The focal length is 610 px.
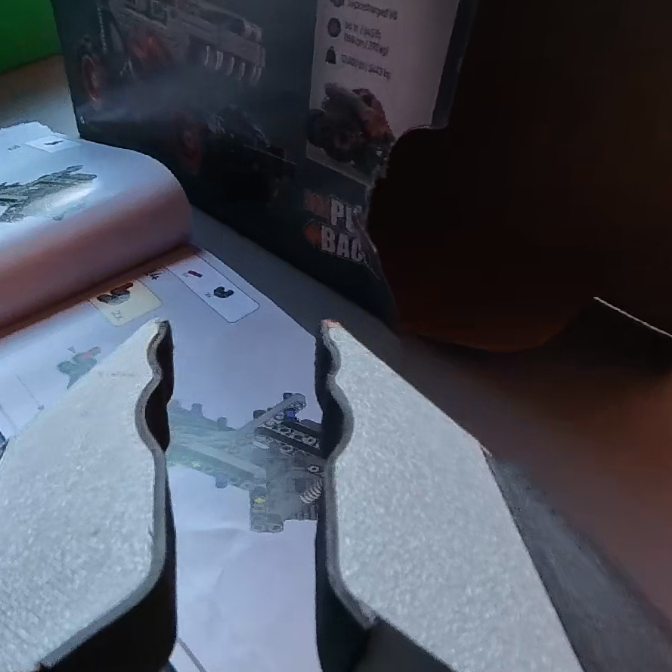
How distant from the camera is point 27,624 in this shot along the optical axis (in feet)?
0.200

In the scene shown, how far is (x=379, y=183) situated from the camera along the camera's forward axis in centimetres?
24.2

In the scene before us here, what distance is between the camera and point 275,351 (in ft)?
0.831

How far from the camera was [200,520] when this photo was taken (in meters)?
0.191

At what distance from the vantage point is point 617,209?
267 mm

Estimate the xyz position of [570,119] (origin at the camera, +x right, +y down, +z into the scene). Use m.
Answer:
(0.079, -0.075, 0.239)

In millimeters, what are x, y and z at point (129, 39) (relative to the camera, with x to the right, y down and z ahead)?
(-106, -146, 303)

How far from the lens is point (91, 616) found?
6.2 centimetres

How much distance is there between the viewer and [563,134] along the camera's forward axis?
0.805 ft

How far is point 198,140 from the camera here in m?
0.304

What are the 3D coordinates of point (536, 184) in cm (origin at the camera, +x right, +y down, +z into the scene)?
(7.6, -5.8, 26.5)

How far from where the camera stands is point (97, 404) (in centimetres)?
9.8
